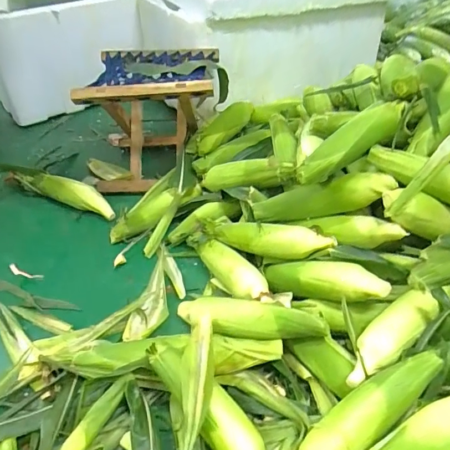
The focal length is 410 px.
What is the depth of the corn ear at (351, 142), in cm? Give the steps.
Edges: (297, 174), (404, 108)
Real size ≈ 20.1 cm
Size in the image = √((404 - 297)² + (174 - 108)²) = 126 px
Distance from the camera = focal length × real size / size in the image = 410 × 20.1 / 126 = 65.4 cm
